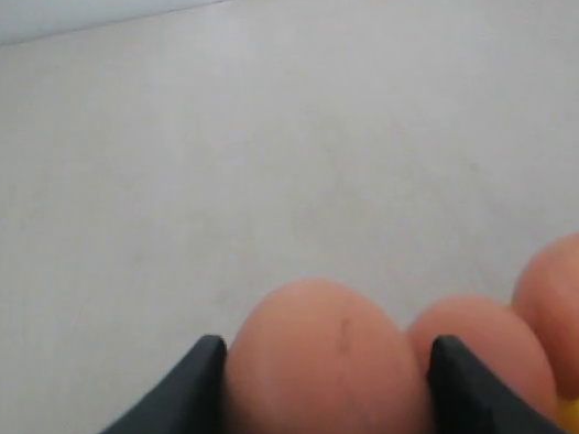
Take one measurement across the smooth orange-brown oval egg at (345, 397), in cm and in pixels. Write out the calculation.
Real span ≈ 3.9 cm
Edge pixels: (222, 400), (429, 396)
Span in the image = √((429 - 222)² + (400 - 396)²) = 207 px
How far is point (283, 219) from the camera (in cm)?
30.3
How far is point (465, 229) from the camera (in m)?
0.28
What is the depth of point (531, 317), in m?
0.17
